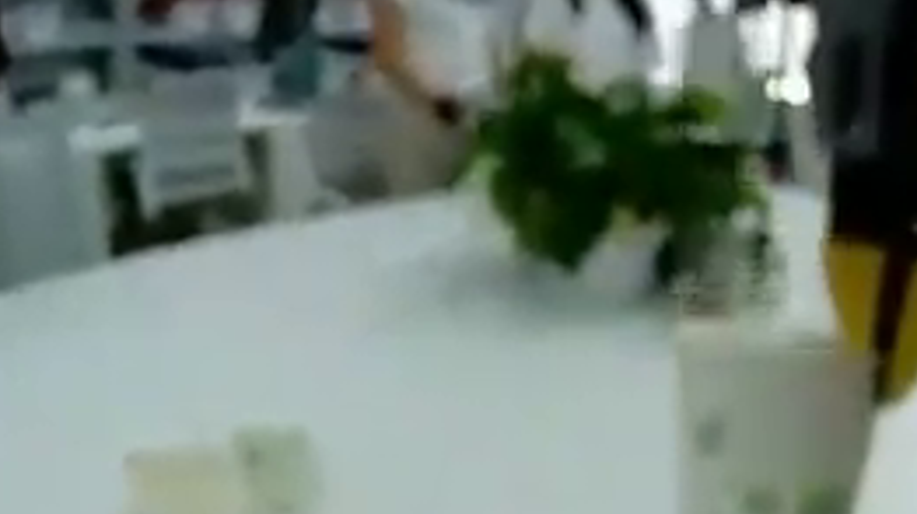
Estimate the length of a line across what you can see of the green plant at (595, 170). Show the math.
True size: about 31.8 cm
Endpoints: (478, 142), (740, 206)
Apparent size = sqrt((740 - 478)^2 + (206 - 142)^2) = 270 px
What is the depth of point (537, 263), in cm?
108.9
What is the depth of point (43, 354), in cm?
73.1
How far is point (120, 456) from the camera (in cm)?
55.6
